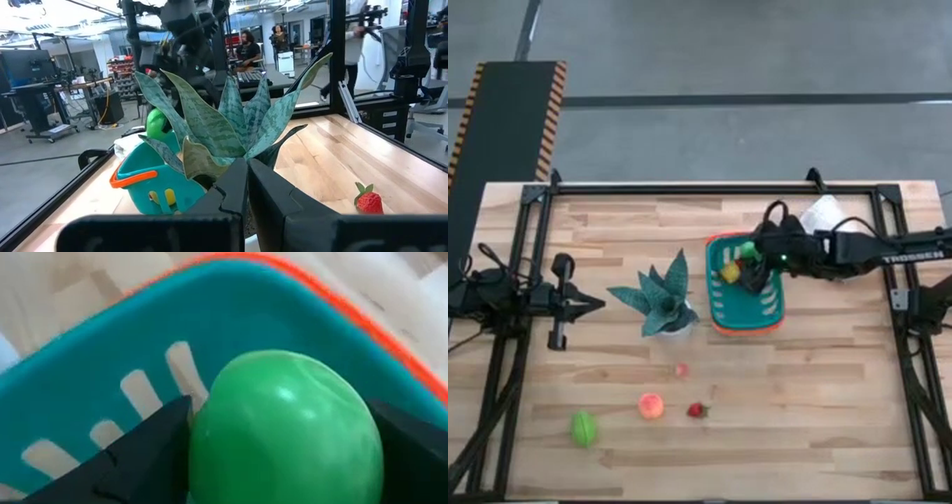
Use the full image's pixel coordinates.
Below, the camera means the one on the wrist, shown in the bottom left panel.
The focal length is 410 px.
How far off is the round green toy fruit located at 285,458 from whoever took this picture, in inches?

3.1 in

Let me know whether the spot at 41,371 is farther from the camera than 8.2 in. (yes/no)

no

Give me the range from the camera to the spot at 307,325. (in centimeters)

18.5 cm

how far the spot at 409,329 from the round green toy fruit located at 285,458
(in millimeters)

225 mm

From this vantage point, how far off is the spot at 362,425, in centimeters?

8.4 cm

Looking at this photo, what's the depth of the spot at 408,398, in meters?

0.155 m

